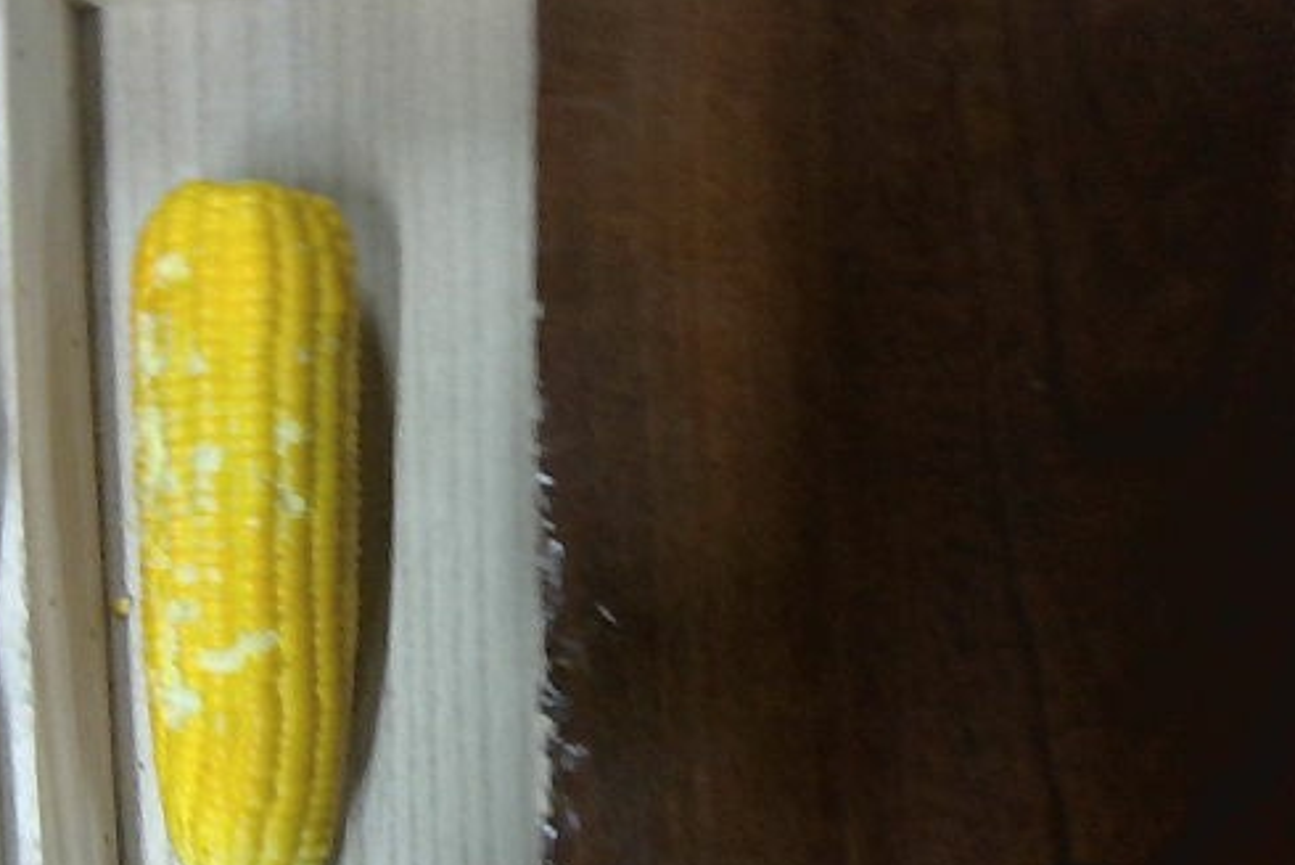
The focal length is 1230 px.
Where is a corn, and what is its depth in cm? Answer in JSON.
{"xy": [244, 313], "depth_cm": 26.2}
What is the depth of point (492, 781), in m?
0.313
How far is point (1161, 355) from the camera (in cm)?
21.3
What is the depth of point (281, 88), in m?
0.306
